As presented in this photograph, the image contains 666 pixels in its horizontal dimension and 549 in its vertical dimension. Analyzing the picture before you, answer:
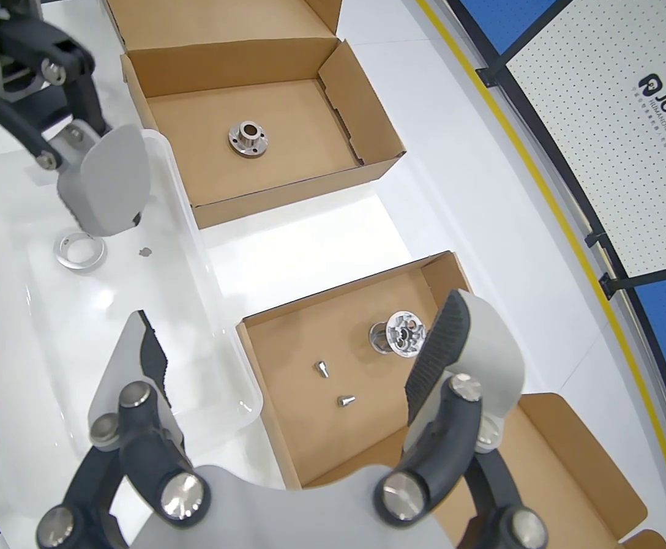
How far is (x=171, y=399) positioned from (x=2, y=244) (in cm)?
24.6

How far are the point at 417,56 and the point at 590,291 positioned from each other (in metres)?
1.660

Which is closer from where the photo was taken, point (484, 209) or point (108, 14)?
point (108, 14)

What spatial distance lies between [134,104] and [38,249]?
219 mm

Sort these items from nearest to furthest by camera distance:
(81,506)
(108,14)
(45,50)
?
(81,506)
(45,50)
(108,14)

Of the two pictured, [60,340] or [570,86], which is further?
[570,86]

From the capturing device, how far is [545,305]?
61.62 inches

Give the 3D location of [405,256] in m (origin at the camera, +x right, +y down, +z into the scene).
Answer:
(0.111, -0.024, 0.482)

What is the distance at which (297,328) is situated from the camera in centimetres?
37.9

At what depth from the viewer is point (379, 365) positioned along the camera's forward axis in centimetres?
41.0

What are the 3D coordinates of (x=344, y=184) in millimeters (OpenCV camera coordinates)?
(14, -133, 452)

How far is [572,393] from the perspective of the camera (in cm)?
149.5

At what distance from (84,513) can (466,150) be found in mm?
1853

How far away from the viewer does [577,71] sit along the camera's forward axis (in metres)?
1.516

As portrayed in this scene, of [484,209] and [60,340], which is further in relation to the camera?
[484,209]

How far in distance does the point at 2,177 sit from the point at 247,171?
0.915ft

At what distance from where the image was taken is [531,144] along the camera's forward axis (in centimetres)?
188.0

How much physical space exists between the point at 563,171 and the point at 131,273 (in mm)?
2295

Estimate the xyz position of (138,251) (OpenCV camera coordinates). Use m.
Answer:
(-0.230, -0.024, 0.321)

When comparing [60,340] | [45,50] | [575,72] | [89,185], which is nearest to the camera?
[45,50]

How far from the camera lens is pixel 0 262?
0.856 feet

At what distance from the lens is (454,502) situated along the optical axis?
0.315 metres

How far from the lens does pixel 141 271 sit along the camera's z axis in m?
0.317
